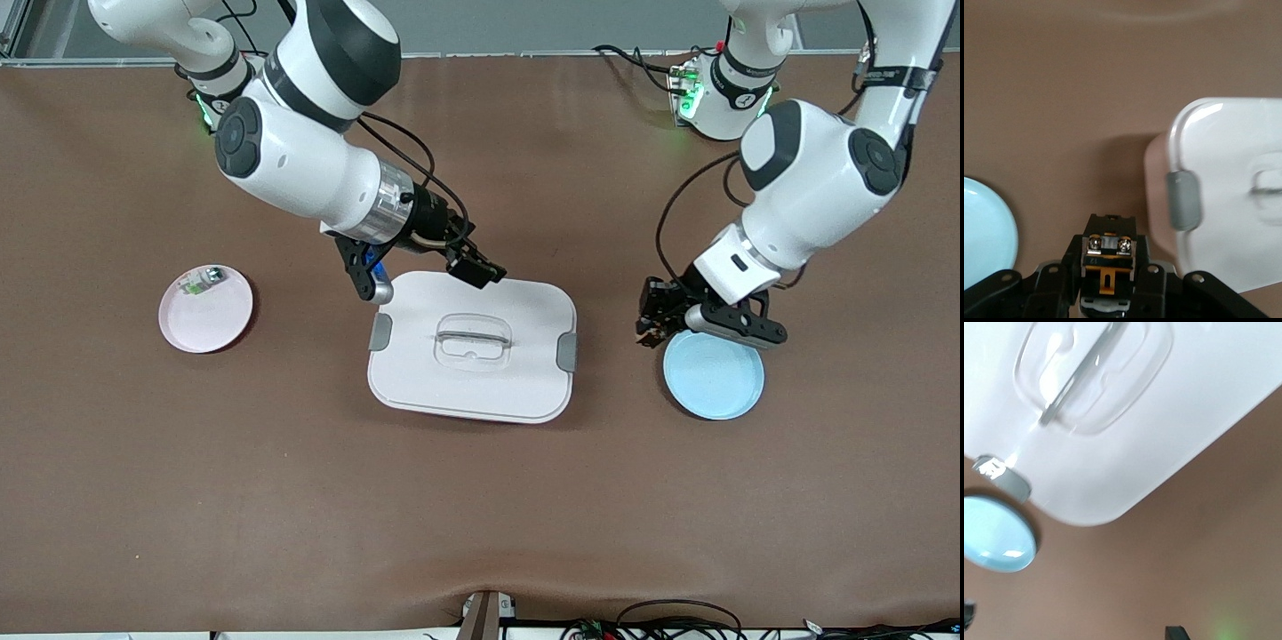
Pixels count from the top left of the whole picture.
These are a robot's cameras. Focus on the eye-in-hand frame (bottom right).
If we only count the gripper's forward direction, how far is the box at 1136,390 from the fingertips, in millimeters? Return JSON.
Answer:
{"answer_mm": 135}
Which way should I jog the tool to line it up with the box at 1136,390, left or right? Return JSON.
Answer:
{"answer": "right"}
